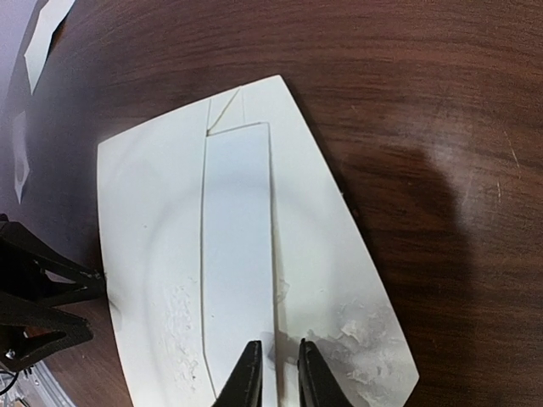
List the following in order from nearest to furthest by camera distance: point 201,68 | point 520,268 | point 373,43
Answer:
point 520,268 < point 373,43 < point 201,68

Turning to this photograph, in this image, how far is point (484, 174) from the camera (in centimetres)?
7.0

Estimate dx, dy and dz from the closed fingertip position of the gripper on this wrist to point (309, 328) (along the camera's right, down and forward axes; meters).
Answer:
(0.010, -0.011, -0.001)

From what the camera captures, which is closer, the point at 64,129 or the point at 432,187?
the point at 432,187

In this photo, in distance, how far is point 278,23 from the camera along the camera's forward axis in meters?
0.101

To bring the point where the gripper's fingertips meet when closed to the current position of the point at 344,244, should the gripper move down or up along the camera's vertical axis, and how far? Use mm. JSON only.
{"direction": "up", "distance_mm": 41}

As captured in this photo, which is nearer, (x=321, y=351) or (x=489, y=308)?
(x=489, y=308)

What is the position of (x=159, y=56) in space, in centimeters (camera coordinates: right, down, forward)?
(-6.2, -7.8, 13.3)

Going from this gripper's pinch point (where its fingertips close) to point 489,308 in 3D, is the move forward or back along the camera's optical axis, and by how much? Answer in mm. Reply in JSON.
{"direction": "back", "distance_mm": 25}

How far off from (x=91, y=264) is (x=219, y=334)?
0.114 m

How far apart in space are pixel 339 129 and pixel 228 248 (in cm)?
5.9

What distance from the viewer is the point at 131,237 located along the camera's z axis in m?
0.138

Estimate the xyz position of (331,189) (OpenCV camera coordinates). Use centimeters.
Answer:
(1.8, -0.4, 9.0)

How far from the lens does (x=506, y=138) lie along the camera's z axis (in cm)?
6.6

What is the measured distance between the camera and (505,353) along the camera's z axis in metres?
0.063

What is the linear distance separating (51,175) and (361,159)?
25.3 cm

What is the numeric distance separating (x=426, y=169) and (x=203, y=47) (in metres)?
0.108

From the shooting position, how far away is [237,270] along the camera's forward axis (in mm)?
105

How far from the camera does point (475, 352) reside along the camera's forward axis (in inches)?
2.68

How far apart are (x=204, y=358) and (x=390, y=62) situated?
0.140 m

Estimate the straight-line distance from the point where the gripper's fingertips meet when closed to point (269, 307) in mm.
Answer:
18

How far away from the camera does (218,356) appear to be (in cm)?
11.0

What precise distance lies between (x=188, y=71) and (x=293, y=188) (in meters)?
0.078

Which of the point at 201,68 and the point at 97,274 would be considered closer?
the point at 201,68

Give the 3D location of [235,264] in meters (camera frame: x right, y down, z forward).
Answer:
(-0.015, 0.023, 0.105)

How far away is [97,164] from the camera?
0.516 feet

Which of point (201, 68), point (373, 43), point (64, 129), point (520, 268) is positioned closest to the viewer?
point (520, 268)
